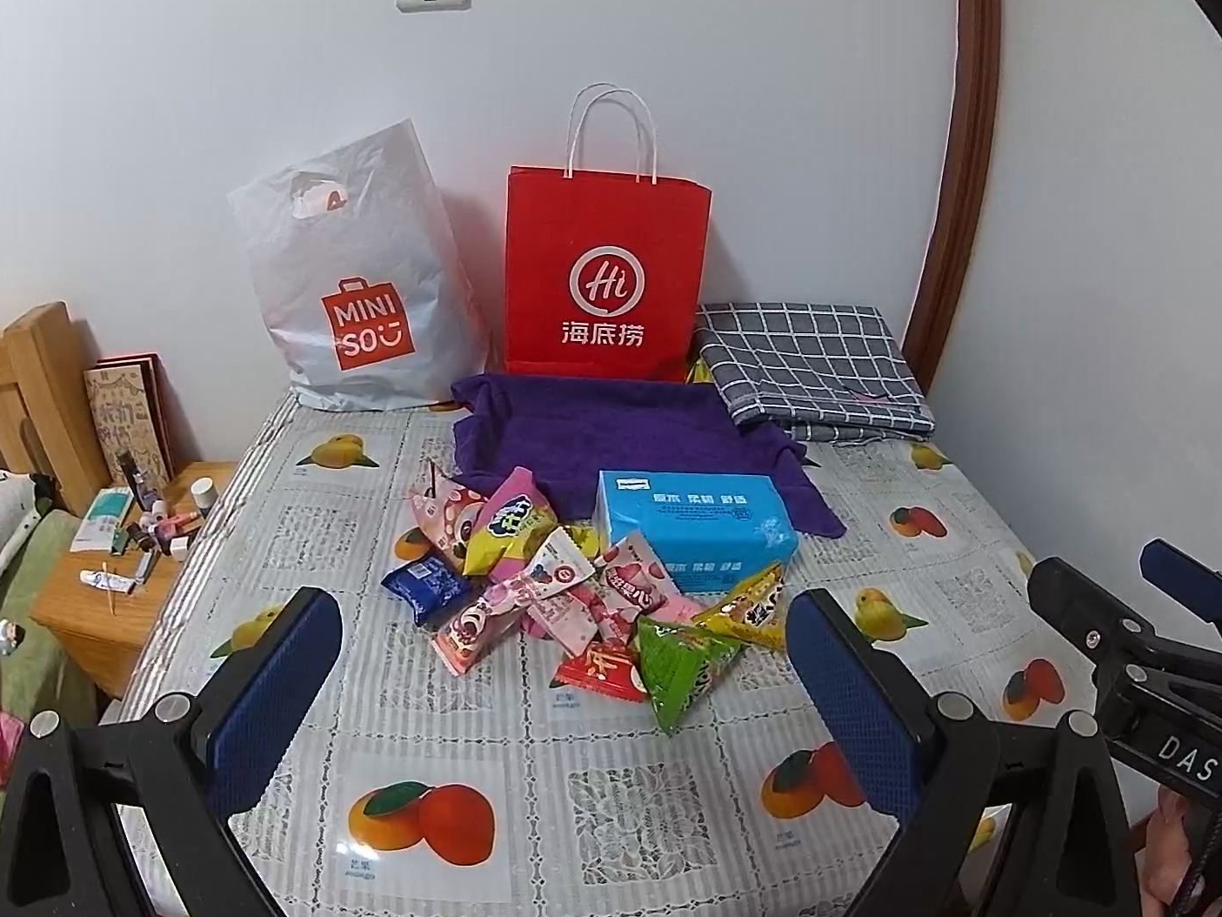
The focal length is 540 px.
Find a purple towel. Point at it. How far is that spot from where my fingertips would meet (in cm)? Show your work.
Where the fingertips would meet: pixel (563, 579), depth: about 13.1 cm
Purple towel: pixel (571, 430), depth: about 59.7 cm
Ahead = object depth - fingertip depth = 59.7 - 13.1 = 46.6 cm
Right of the fingertips: about 0.8 cm
Down from the fingertips: about -4.5 cm
Straight-line distance = sqrt(ahead^2 + right^2 + down^2) = sqrt(46.6^2 + 0.8^2 + (-4.5)^2) = 46.8 cm
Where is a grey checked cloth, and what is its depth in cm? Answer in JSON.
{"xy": [823, 371], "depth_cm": 67.0}
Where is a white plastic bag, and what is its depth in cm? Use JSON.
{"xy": [363, 292], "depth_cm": 52.6}
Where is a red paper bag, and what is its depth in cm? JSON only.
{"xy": [605, 253], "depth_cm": 56.2}
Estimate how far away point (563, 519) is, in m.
0.472
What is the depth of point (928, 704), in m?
0.062
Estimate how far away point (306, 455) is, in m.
0.518
